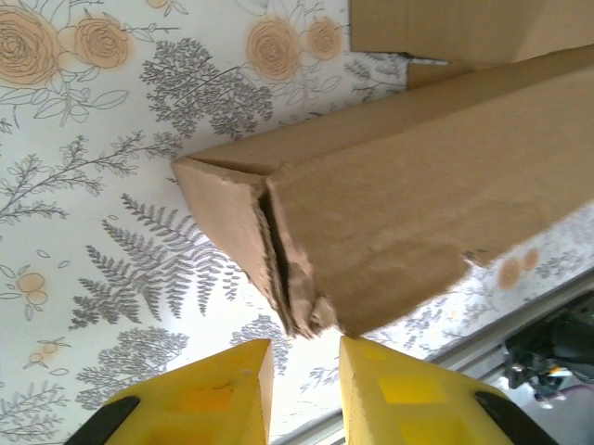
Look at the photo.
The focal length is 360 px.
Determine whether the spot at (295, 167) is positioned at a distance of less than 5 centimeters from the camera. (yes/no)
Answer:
No
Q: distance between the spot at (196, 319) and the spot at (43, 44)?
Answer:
Around 189 millimeters.
